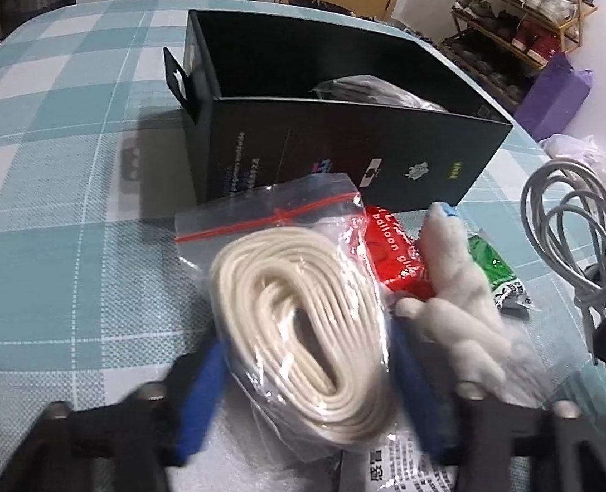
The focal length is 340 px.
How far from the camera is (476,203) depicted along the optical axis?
0.781 feet

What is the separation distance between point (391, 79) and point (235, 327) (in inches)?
9.15

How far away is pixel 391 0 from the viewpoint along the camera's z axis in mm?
2051

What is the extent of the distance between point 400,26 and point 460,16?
841 millimetres

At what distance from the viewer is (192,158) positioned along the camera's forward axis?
0.551ft

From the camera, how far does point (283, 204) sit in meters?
0.14

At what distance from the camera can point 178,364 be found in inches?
3.42

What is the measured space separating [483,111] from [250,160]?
0.16 m

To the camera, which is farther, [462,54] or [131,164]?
[462,54]

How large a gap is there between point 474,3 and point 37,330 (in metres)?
1.96

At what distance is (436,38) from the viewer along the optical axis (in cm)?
185.0

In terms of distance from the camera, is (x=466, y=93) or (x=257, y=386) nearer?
(x=257, y=386)

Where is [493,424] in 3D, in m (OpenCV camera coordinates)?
(0.041, 0.040, 0.059)

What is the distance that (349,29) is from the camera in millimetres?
203

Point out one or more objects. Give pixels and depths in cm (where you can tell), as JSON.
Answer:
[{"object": "red balloon pack", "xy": [395, 255], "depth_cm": 15.1}, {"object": "white printed pouch", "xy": [392, 483], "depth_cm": 10.5}, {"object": "green packet", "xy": [495, 269], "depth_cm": 18.1}, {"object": "shoe rack", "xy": [520, 10], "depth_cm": 102.9}, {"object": "open black box", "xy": [342, 116], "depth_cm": 12.6}, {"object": "white glove", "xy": [459, 305]}]

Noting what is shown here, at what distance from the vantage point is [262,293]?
11.3cm

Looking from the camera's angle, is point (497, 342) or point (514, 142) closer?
point (497, 342)

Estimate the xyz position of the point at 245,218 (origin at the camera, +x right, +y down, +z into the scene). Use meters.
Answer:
(-0.023, -0.011, 0.134)
